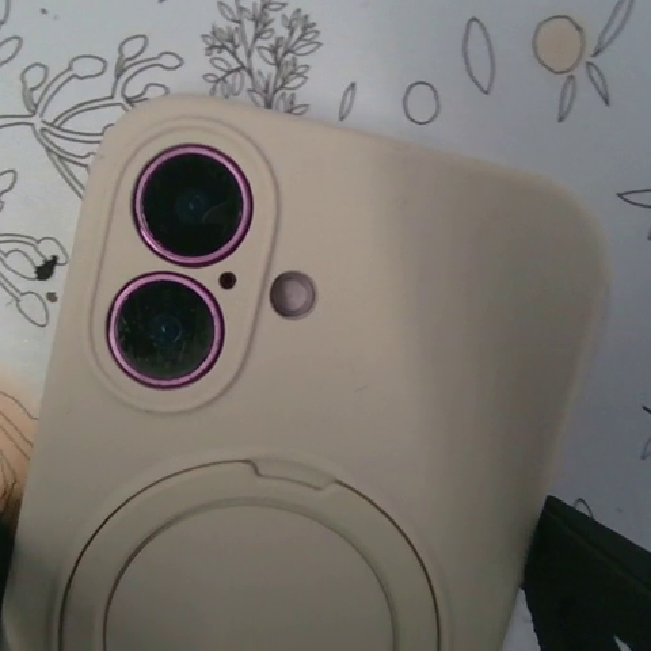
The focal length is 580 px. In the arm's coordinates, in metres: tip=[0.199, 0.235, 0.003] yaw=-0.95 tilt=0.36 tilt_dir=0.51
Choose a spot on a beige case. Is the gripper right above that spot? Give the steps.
Beige case: at (286, 507)
Where the gripper would land: (270, 537)
Gap right in the image ≈ 0.002 m
Gap up in the image ≈ 0.010 m
Image right, in the arm's axes = (cos(yaw), sin(yaw)) = (cos(-0.95), sin(-0.95)) = (0.582, -0.813)
Image up, in the arm's axes = (-sin(yaw), cos(yaw)) = (0.813, 0.582)
Move = gap right · image right + gap up · image up = 0.002 · (0.582, -0.813) + 0.010 · (0.813, 0.582) = (0.009, 0.004) m
New position = tip + move = (0.199, 0.235) + (0.009, 0.004) = (0.208, 0.239) m
Length of the move = √(0.009² + 0.004²) = 0.010 m
Lined up (within 0.02 m)? 0.010 < 0.02, so yes
